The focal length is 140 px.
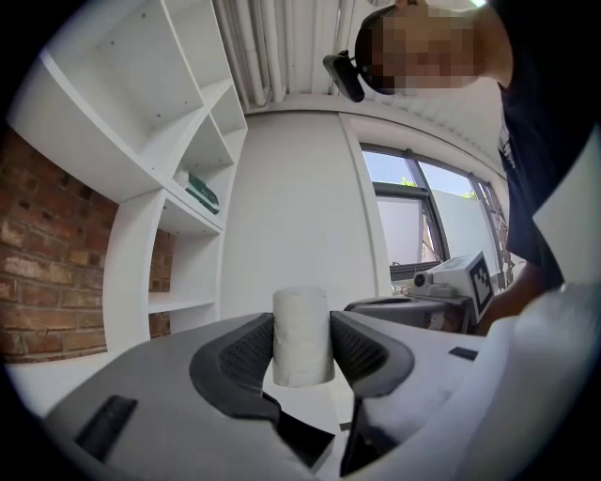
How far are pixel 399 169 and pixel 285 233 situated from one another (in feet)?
5.901

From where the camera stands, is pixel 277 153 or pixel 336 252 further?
pixel 277 153

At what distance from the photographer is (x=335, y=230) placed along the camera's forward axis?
0.886 metres

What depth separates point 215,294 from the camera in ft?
1.415

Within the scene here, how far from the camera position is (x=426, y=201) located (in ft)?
4.371

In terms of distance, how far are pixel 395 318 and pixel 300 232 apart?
786mm

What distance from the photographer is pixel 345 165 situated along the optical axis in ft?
3.504

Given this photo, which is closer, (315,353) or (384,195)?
(315,353)

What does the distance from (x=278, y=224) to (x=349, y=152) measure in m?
0.928

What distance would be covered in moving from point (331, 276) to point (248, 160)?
1146 millimetres

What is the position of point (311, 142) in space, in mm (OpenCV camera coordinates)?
(88, -905, 1163)

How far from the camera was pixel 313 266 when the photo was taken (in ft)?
2.672

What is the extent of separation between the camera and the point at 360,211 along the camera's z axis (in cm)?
93.1

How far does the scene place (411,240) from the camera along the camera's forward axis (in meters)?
1.335

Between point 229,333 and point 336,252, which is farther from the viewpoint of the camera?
point 336,252

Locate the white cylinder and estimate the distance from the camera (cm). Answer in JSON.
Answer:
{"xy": [300, 337], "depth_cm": 9.2}

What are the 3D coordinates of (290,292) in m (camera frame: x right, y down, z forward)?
(-0.009, 0.041, 0.104)

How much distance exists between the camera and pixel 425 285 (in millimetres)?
154
